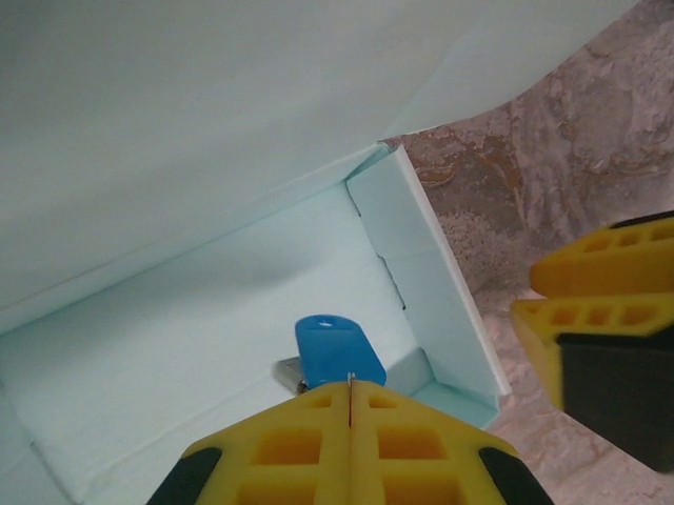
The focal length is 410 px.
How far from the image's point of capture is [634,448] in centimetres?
13.4

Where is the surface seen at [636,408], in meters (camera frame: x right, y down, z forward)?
(0.090, 0.048, 0.125)

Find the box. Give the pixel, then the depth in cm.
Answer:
[158, 316], 15.1 cm

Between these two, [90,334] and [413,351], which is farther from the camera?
[413,351]

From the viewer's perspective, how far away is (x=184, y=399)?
0.152 m

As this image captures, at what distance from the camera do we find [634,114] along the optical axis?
0.805 ft

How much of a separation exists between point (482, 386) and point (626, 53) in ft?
0.741

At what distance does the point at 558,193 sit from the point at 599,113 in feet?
0.196

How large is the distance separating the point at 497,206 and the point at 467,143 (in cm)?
3.5

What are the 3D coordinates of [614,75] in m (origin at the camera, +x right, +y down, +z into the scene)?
(0.161, -0.105, 0.242)

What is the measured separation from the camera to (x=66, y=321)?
141mm

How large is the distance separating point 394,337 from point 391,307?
0.013 meters

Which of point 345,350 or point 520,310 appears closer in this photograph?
point 345,350

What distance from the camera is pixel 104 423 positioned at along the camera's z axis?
14.3 centimetres

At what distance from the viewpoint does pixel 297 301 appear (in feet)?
0.553

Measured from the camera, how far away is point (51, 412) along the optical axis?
138 millimetres

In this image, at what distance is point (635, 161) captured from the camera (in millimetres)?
243
